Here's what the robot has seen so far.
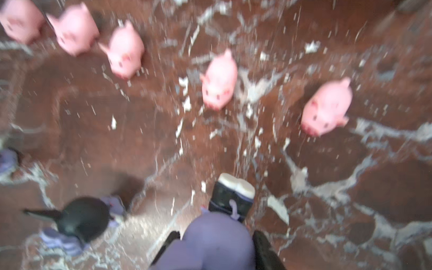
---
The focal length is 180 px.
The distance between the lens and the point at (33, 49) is 21.8 centimetres.
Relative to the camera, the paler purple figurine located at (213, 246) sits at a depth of 7.4 centimetres.
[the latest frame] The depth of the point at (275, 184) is 17.5 centimetres.
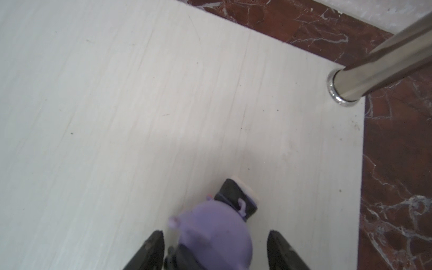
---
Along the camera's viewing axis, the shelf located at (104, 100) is 11.1 centimetres out.
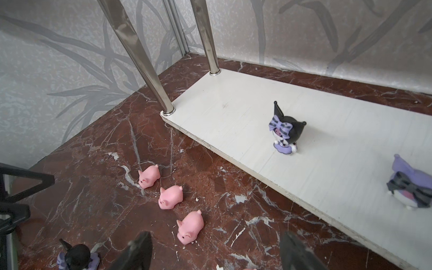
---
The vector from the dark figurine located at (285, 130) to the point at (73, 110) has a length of 70.2 centimetres.
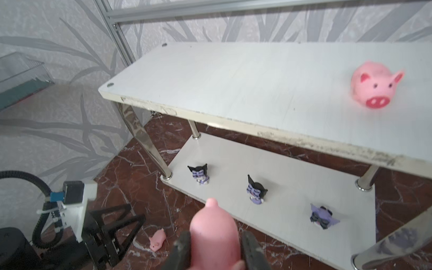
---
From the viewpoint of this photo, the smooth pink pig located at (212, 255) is 8.1 centimetres away.
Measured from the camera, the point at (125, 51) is 73.6 centimetres away.
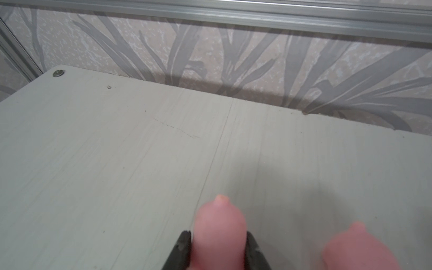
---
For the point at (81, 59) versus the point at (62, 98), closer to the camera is the point at (62, 98).
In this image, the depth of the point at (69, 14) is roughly 37.4 centimetres.
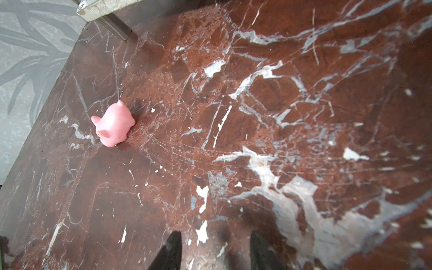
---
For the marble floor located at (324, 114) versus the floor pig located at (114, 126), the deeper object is the floor pig.
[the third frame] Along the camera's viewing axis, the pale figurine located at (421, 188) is 16.5 centimetres out.
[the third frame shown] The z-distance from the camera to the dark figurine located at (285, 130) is 22.4 centimetres.
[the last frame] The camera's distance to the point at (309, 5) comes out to 12.9 centimetres.
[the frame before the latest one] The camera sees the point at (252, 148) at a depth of 15.1 centimetres.
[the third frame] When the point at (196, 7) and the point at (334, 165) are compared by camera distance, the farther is the point at (196, 7).
